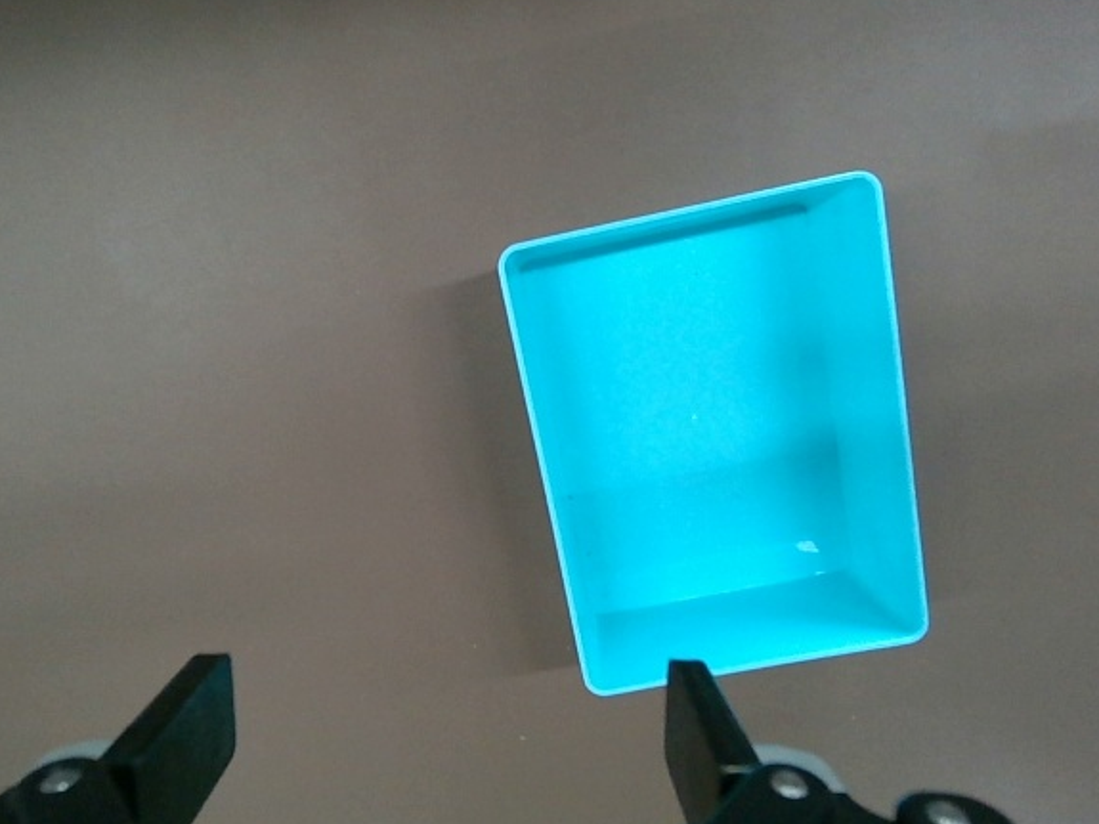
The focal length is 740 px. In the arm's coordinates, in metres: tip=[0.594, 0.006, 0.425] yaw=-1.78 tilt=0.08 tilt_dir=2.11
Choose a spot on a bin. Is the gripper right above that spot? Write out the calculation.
Bin: pixel (702, 404)
Spot straight below the gripper: (516, 391)
Gap right in the picture ≈ 0.145 m
Gap up in the picture ≈ -0.010 m
Picture right, in the arm's axes = (cos(yaw), sin(yaw)) = (cos(-1.78), sin(-1.78)) = (-0.208, -0.978)
Picture up, in the arm's axes = (-sin(yaw), cos(yaw)) = (0.978, -0.208)
Move = gap right × picture right + gap up × picture up = 0.145 × (-0.208, -0.978) + (-0.010) × (0.978, -0.208) = (-0.040, -0.140) m
Goal = tip + move = (0.594, 0.006) + (-0.040, -0.140) = (0.554, -0.134) m
Length of the move = √((-0.040)² + (-0.140)²) = 0.146 m
Lined up (within 0.02 m)? 0.146 ≥ 0.02, so no
